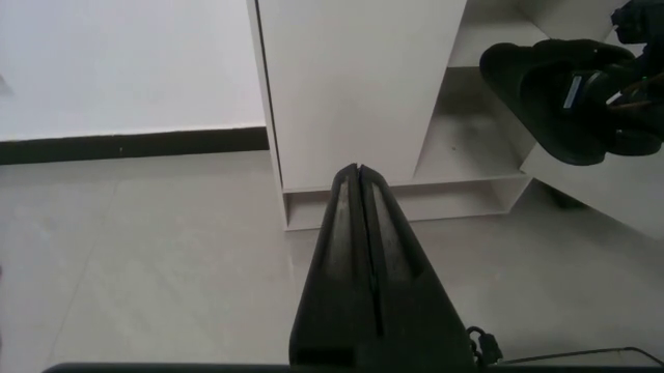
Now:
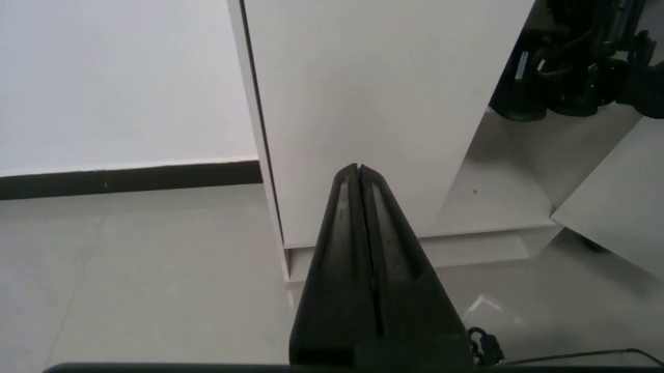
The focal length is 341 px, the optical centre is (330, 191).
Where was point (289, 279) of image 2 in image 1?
[288, 227]
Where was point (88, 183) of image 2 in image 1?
[106, 148]
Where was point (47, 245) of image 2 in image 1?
[70, 202]
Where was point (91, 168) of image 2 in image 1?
[109, 133]
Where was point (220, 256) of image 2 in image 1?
[226, 211]
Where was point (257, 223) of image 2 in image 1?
[259, 183]
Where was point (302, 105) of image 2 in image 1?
[299, 49]
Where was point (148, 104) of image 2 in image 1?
[163, 72]
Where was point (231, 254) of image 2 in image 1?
[236, 209]
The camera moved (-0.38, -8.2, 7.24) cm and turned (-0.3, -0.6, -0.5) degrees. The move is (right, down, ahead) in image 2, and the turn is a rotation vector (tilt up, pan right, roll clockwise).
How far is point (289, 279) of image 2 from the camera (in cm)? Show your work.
Same point in image 1: (288, 227)
Lens distortion: small
Without the rotation = (288, 227) rotated by (0.3, 0.6, 0.5) degrees = (291, 225)
Parallax in y = 225 - 279 = -54 px
Pixels from centre = 225 - 191 = 34 px
Depth = (focal length × move down - pixels from centre × move ahead) / parallax = (341 × (-8.2) - 34 × 7.24) / (-54) = (-2796.2 - 246.16) / (-54) = -3042.36 / (-54) = 56.3 cm
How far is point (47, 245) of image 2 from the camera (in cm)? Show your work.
Same point in image 1: (70, 202)
Lens distortion: small
Without the rotation = (70, 202) rotated by (0.3, 0.6, 0.5) degrees = (76, 198)
Parallax in y = 198 - 245 = -47 px
Pixels from centre = 198 - 191 = 7 px
Depth = (focal length × move down - pixels from centre × move ahead) / parallax = (341 × (-8.2) - 7 × 7.24) / (-47) = (-2796.2 - 50.68) / (-47) = -2846.88 / (-47) = 60.6 cm
